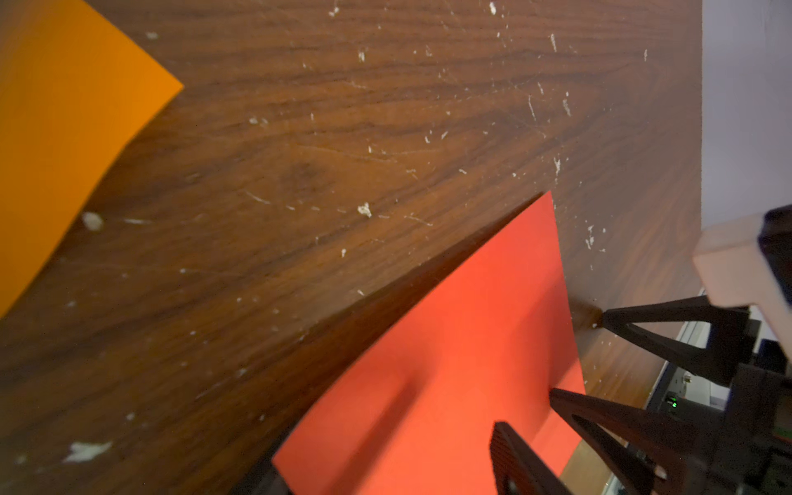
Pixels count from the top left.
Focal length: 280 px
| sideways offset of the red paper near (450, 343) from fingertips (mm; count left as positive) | -25 |
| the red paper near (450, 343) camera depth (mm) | 132 |
